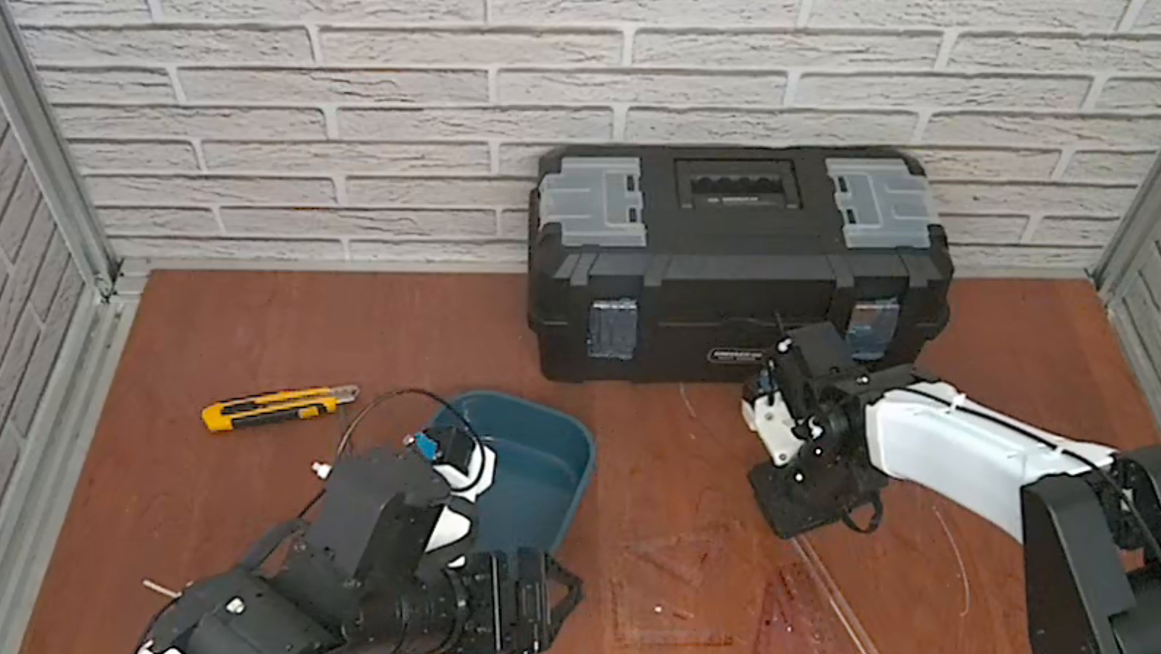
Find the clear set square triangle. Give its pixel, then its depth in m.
(639, 618), 0.954 m
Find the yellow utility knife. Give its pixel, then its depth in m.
(266, 406), 1.097 m
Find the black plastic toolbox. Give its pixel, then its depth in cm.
(797, 264), 99.9 cm
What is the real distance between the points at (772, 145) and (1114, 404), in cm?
45.5
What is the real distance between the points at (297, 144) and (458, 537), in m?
0.651
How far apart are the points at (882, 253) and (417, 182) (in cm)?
50.5
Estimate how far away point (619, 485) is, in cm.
105.1
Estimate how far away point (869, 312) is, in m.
1.021
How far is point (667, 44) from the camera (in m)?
1.047
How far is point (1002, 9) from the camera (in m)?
1.017
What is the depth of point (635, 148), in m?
1.121
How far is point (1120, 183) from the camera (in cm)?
116.8
